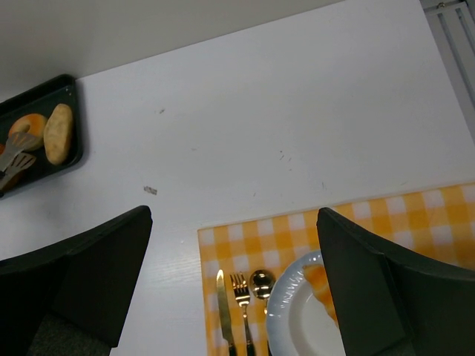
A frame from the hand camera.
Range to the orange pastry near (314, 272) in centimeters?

39.8cm

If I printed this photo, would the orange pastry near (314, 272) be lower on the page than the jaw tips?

yes

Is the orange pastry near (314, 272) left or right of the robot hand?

right

